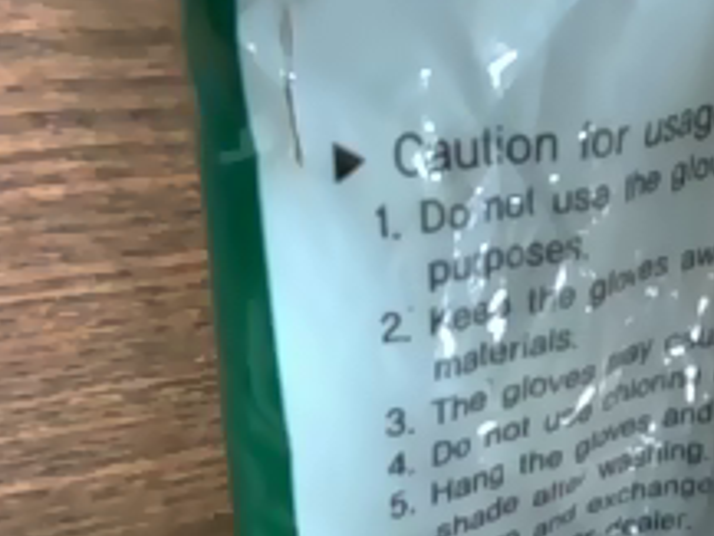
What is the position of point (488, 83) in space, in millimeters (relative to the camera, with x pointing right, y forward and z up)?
(8, 62, 11)

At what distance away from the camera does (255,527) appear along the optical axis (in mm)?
74

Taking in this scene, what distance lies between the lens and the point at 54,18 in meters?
0.069

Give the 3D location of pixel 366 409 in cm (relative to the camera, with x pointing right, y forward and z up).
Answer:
(0.1, 7.0, -0.9)

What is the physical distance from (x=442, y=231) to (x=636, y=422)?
0.077 ft

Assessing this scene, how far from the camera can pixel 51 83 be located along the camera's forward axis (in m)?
0.070

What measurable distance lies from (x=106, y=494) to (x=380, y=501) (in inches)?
0.77

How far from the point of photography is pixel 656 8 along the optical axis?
62 millimetres

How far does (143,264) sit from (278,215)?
0.014m

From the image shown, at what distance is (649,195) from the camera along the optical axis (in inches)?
2.67

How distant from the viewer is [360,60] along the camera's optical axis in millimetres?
61

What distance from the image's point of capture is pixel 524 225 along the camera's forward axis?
0.066 m

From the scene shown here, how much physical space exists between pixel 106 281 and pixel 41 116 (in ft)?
0.036

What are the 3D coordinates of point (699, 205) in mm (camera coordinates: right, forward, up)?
(23, 69, 4)

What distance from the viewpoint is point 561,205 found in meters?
0.066

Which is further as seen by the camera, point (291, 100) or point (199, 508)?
point (199, 508)

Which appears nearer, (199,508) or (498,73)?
(498,73)

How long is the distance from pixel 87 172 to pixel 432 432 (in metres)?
0.027

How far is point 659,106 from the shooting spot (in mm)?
65

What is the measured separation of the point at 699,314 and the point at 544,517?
1.9cm
